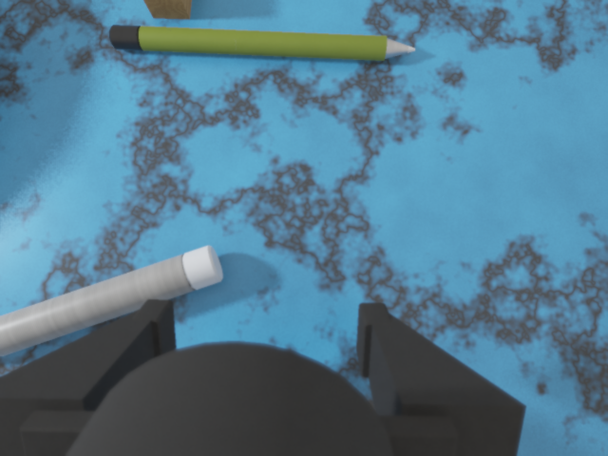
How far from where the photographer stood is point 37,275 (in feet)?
0.629

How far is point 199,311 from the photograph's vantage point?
7.42 inches

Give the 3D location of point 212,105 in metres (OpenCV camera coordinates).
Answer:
(-0.044, -0.058, 0.204)

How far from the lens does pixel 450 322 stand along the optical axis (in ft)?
0.612

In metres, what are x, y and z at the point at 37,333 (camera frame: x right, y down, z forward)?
(-0.108, 0.043, 0.173)

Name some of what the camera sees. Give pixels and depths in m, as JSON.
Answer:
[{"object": "pen", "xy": [256, 43], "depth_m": 0.198}, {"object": "marker", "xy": [108, 299], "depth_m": 0.173}]

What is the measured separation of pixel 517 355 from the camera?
7.24 inches

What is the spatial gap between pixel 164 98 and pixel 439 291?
156 millimetres

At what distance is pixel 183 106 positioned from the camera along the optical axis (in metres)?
0.204

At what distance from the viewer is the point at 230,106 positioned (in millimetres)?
204

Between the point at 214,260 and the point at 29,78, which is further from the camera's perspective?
the point at 29,78

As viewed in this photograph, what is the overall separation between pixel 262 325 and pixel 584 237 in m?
0.149

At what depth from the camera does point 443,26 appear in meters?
0.209

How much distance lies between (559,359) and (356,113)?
0.141 m

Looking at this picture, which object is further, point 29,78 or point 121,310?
point 29,78

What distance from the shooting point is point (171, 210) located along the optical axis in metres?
0.196

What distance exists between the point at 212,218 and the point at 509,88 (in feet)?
0.503
